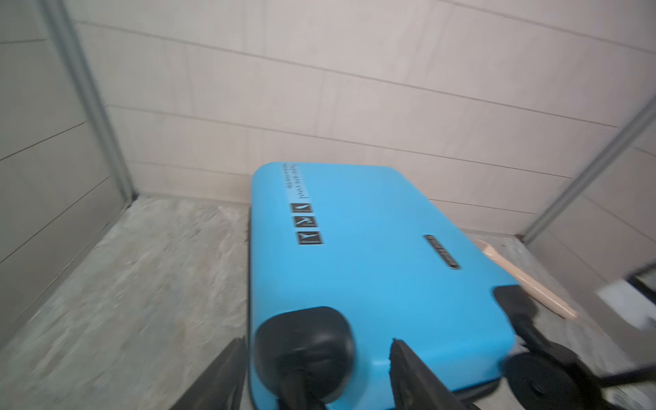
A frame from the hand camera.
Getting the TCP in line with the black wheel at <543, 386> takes 19.7 cm to the right and 12.2 cm down.
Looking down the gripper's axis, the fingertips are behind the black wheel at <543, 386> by 5.2 cm.
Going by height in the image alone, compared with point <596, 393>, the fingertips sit higher.
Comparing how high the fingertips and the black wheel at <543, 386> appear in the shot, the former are higher.
